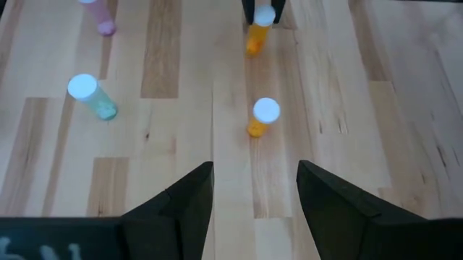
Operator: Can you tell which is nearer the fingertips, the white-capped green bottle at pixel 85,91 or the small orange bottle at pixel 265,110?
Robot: Closest is the small orange bottle.
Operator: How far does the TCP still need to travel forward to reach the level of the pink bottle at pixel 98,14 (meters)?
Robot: 0.218 meters or so.
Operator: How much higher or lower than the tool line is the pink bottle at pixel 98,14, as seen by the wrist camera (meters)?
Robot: About 0.090 meters up.
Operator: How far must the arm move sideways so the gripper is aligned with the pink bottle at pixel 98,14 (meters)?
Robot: Looks like 0.177 meters to the left.
